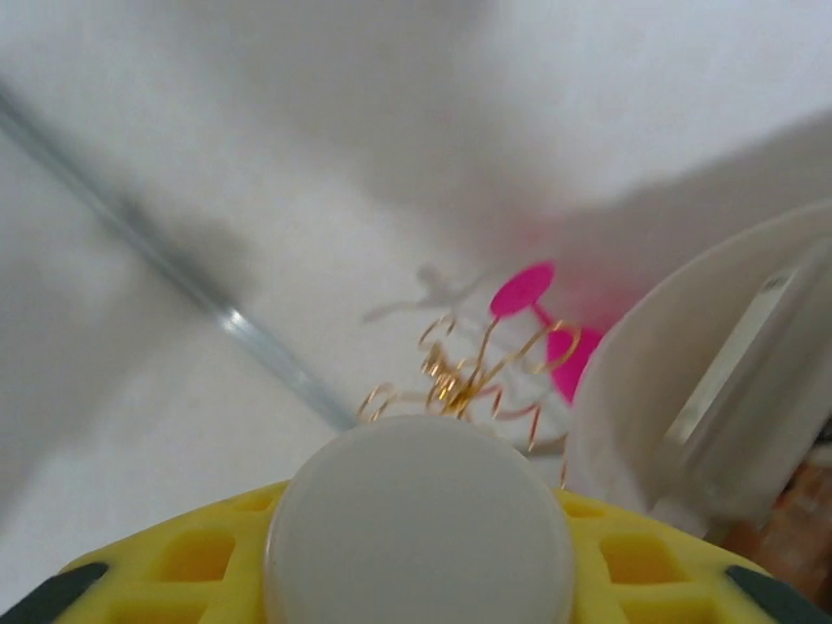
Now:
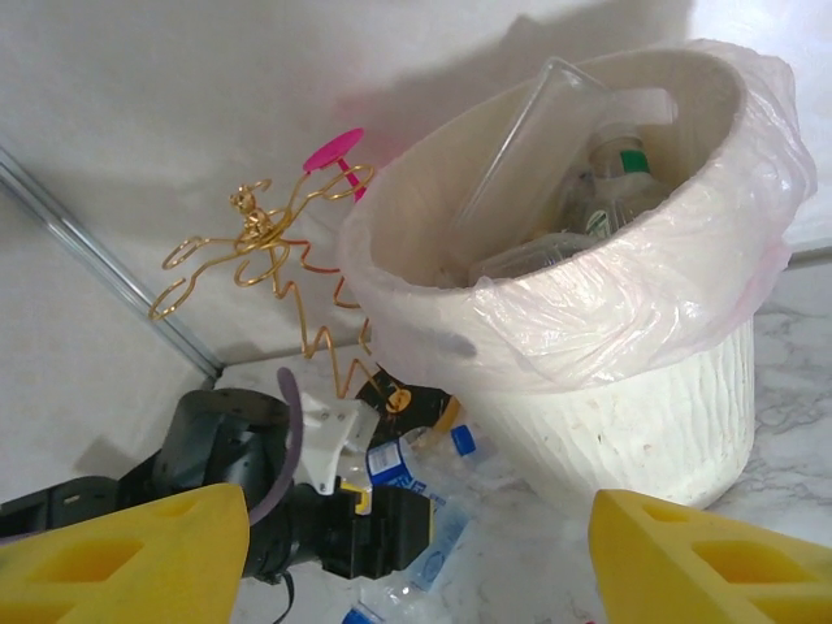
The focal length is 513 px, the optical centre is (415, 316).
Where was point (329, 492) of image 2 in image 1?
out of view
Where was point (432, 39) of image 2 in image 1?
[631, 168]
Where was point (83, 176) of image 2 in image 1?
[279, 307]
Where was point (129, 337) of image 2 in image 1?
[320, 444]
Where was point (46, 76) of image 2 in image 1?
[249, 233]
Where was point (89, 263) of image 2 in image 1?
[284, 378]
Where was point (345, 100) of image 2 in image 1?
[529, 233]
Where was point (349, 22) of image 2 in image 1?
[532, 162]
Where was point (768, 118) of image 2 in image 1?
out of view
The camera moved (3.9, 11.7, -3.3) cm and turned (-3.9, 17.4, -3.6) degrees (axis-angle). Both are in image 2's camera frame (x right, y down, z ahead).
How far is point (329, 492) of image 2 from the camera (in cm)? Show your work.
Same point in image 1: out of view, so can't triangulate
Estimated depth ≈ 38.5 cm
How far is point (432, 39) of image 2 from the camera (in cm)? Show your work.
Same point in image 1: (631, 168)
Lens distortion: small
Corrected for the turn = (631, 168) rotated by (3.9, -17.4, 3.6) degrees = (476, 151)
Shift in y = 151 - 39 = 112 px
Pixels from centre = 151 - 316 = -165 px
Depth = (focal length * move down - pixels from centre * move ahead) / shift = (513 * 11.7 - (-165) * (-3.3)) / 112 = (6002.1 - 544.5) / 112 = 5457.6 / 112 = 48.7 cm
